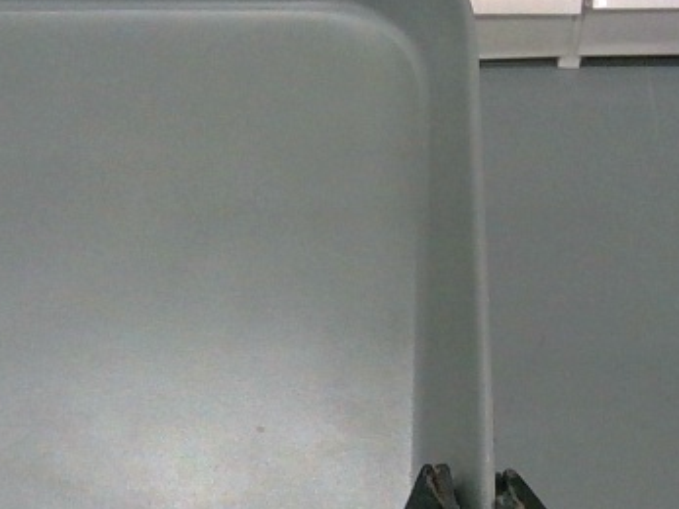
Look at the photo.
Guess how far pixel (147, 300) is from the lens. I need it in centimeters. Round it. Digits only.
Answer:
13
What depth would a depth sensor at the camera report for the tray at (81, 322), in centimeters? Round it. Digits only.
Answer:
12
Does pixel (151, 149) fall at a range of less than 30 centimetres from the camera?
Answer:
Yes.
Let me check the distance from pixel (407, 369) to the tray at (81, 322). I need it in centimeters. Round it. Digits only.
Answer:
5
